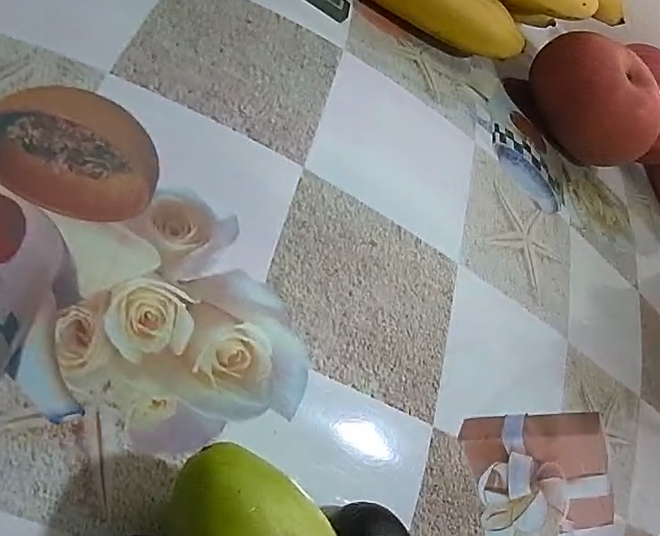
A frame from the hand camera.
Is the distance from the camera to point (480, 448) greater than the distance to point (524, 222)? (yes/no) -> No.
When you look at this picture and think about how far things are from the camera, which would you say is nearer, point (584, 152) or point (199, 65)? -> I'd say point (199, 65).
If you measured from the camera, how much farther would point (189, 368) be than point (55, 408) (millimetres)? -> 20 mm.
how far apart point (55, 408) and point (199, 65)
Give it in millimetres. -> Around 114 mm, point to point.
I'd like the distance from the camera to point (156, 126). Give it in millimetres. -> 156 mm from the camera.
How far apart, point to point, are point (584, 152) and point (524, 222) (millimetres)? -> My estimate is 76 mm.
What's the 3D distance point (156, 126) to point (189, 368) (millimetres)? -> Roughly 71 mm in a straight line.
